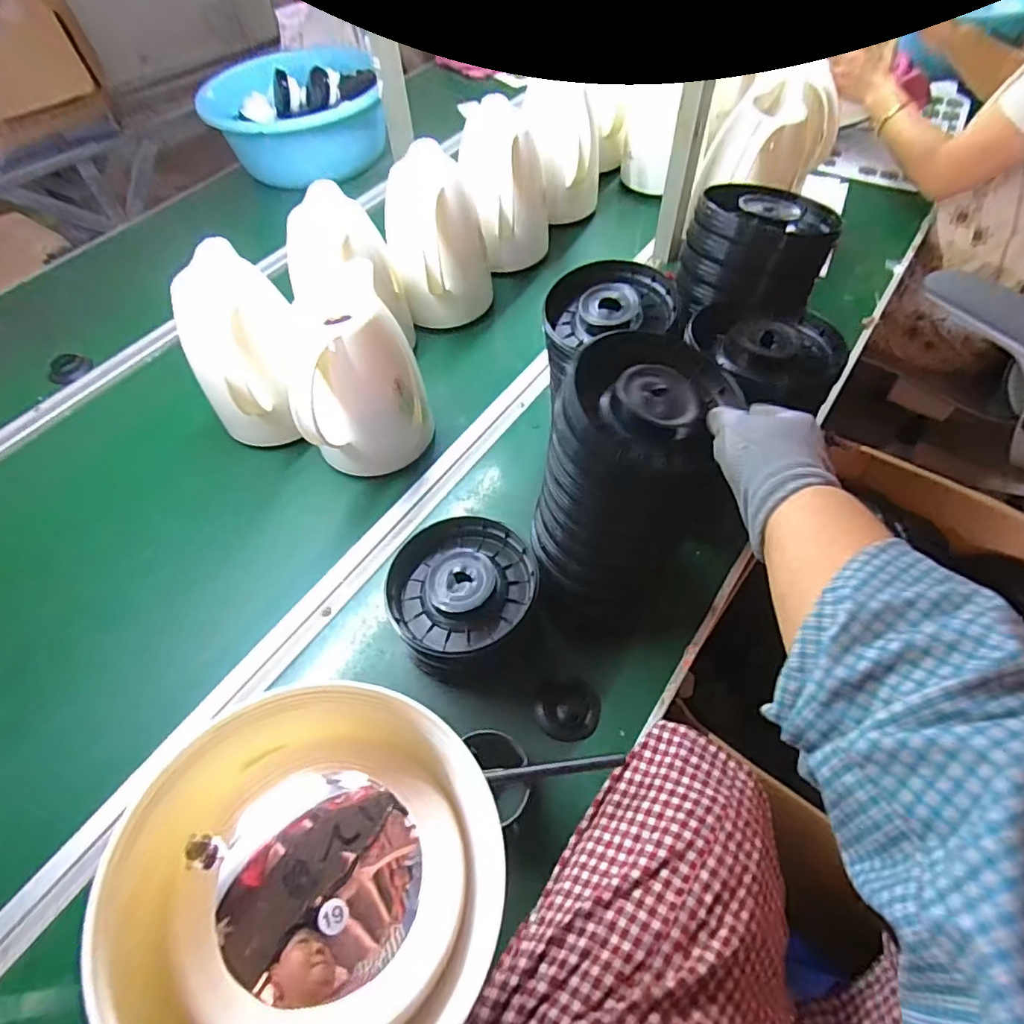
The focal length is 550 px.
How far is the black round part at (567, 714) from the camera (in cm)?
54.1
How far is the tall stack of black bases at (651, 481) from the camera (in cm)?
51.4
